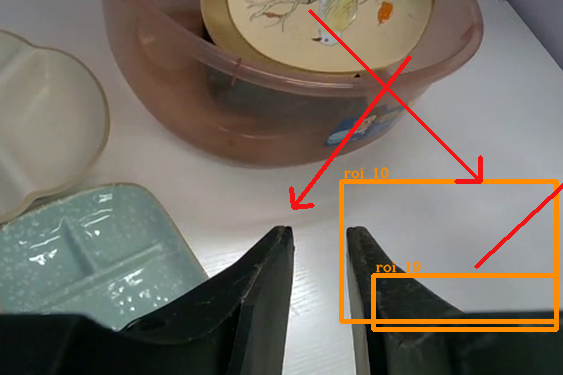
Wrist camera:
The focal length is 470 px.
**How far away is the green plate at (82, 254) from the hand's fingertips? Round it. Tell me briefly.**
Around 12 inches, I'd say.

